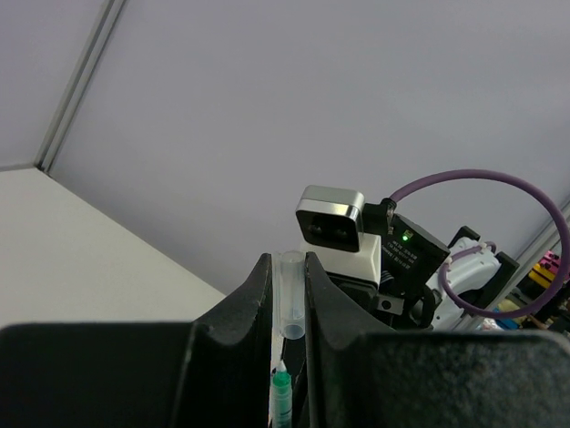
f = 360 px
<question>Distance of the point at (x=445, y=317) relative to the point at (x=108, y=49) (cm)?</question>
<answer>approx. 84.8 centimeters</answer>
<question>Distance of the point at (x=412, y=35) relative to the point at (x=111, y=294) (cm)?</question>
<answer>approx. 73.2 centimeters</answer>
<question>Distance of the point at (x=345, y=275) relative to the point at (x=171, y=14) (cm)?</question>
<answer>approx. 73.7 centimeters</answer>
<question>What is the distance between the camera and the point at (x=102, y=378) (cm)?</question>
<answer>approx. 3.2 centimeters</answer>
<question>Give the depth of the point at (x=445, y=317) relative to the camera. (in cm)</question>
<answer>approx. 51.4 centimeters</answer>
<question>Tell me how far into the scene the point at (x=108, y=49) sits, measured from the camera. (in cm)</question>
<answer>approx. 78.3 centimeters</answer>
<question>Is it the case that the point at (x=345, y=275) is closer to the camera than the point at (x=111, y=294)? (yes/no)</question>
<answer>yes</answer>
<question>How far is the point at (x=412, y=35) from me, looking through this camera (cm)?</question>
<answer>approx. 68.9 centimeters</answer>
